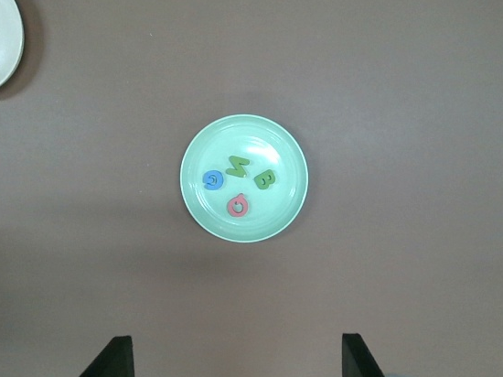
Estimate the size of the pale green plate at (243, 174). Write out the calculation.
Physical span ≈ 19.9 cm
Edge pixels: (244, 114), (244, 242)
Span in the image = 242 − 114 = 128 px
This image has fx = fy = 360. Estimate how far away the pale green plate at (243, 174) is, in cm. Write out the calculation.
Depth = focal length × physical span ÷ span in the image = 360 × 19.9 ÷ 128 = 56.0 cm
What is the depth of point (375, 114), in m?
0.557
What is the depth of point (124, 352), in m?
0.140
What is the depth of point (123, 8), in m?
0.543
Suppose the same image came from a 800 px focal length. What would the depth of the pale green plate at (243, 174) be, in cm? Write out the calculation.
Depth = focal length × physical span ÷ span in the image = 800 × 19.9 ÷ 128 = 124.4 cm
